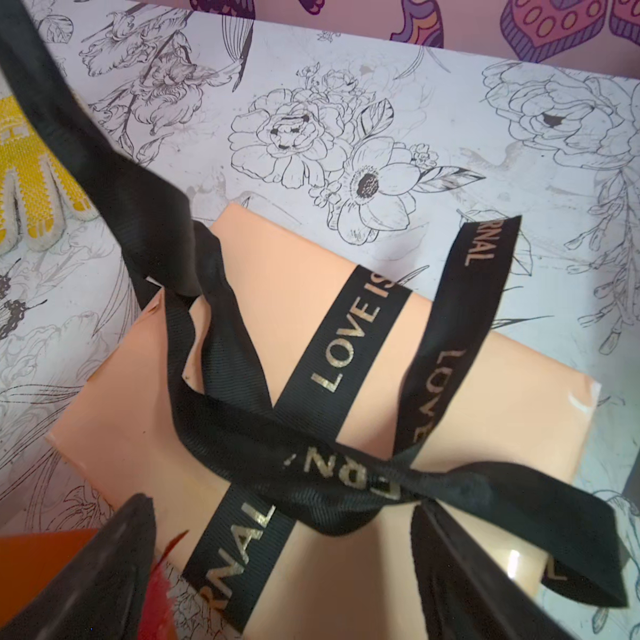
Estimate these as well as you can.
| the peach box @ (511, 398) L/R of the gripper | right |
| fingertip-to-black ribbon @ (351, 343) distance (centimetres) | 7 |
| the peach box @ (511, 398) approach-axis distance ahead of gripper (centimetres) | 3 |
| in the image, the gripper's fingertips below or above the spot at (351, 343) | below |
